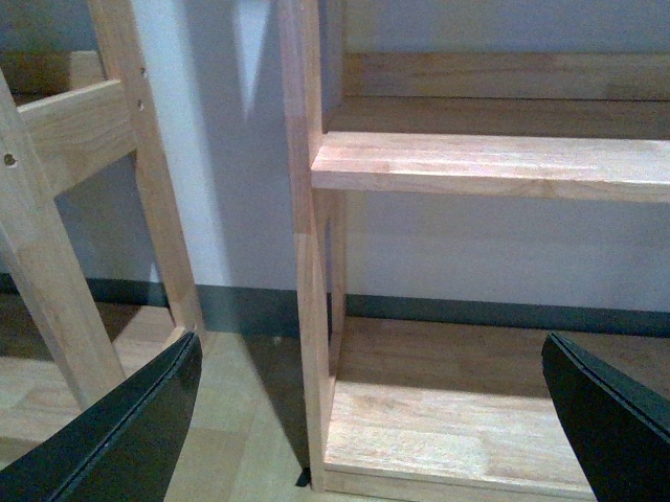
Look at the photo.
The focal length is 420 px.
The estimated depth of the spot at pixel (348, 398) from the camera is 62.7cm.
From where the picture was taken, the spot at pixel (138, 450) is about 7.3cm away.
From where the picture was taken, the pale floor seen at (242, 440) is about 65.2cm away.
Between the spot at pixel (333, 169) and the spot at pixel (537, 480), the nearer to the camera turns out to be the spot at pixel (333, 169).
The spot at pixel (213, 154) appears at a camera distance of 64.3cm.
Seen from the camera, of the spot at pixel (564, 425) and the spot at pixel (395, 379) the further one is the spot at pixel (395, 379).
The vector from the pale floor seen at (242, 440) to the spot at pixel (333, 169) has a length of 50.4cm.
